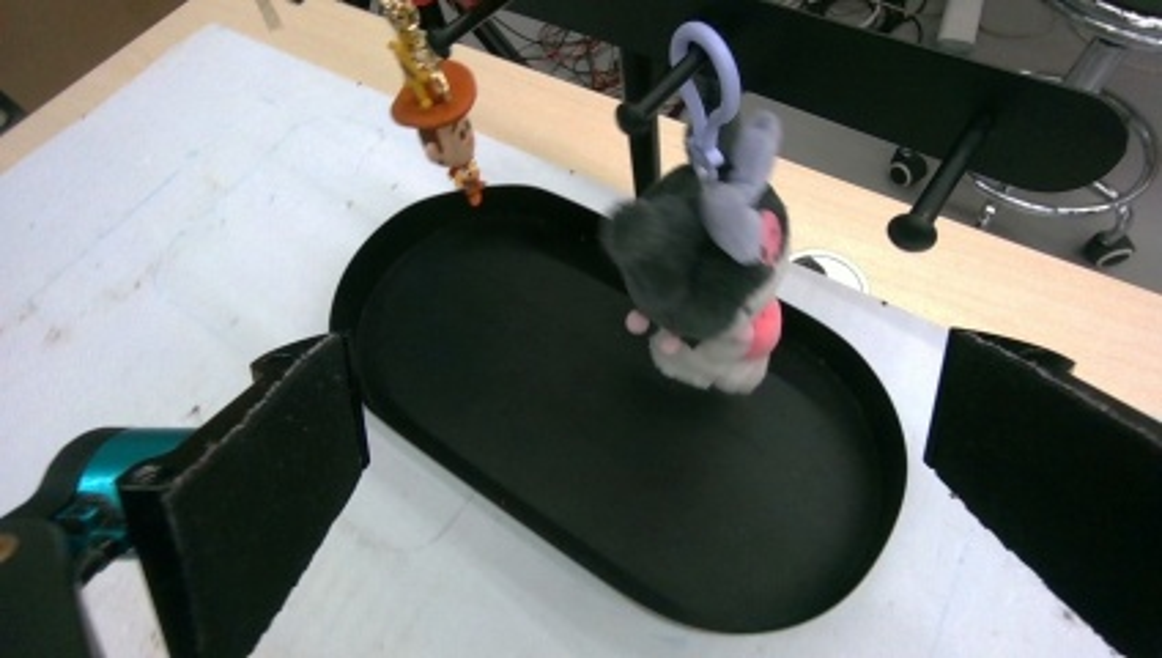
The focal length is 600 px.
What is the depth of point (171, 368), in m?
0.349
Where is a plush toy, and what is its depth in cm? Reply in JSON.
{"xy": [694, 239], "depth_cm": 20.0}
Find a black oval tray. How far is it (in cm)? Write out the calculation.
Position in the image: (716, 497)
Endpoints: (365, 244), (877, 552)
Apparent size = √((877 − 365)² + (552 − 244)²) = 598 px
True size ≈ 29.9 cm
Depth = focal length × true size ÷ apparent size = 600 × 29.9 ÷ 598 = 30.0 cm
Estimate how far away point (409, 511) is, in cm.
29.1
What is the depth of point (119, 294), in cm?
38.2
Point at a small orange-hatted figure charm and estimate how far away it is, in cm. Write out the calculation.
Position in the image: (437, 94)
Endpoints: (392, 106), (471, 99)
Apparent size = √((471 − 392)² + (106 − 99)²) = 79 px
True size ≈ 3.4 cm
Depth = focal length × true size ÷ apparent size = 600 × 3.4 ÷ 79 = 25.8 cm
